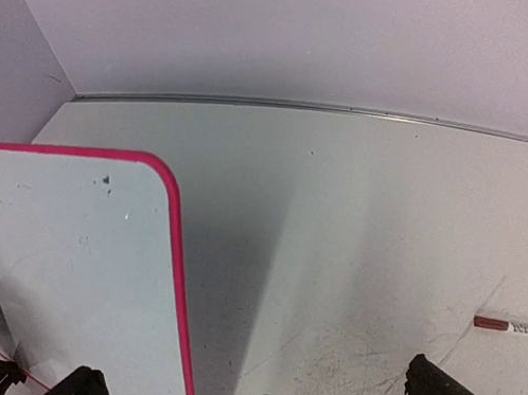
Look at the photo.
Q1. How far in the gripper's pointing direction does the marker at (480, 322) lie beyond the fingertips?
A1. about 18.8 cm

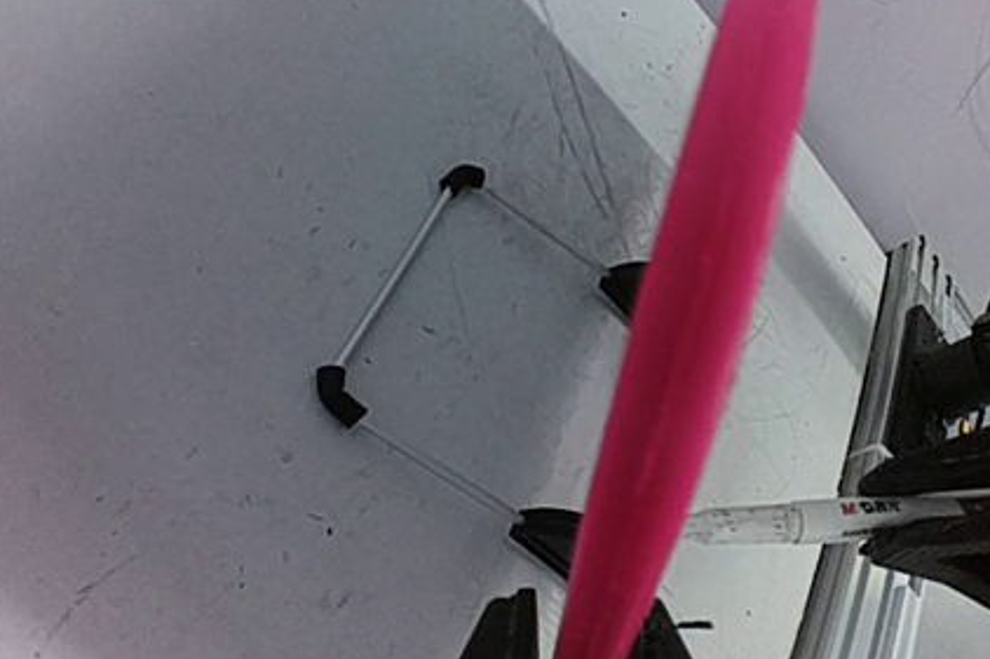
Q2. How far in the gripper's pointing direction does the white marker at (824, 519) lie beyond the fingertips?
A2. about 5.2 cm

